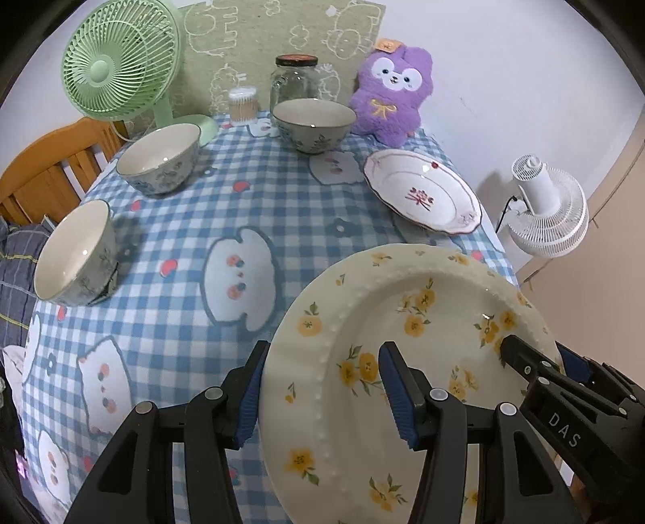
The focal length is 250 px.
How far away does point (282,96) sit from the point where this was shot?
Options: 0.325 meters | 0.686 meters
0.325 meters
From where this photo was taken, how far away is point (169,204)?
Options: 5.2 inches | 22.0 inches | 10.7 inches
10.7 inches
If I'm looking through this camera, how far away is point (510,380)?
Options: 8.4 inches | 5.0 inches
5.0 inches
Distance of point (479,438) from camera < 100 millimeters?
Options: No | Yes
Yes
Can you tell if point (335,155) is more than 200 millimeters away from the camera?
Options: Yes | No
Yes
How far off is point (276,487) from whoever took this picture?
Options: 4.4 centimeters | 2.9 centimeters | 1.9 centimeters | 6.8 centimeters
6.8 centimeters
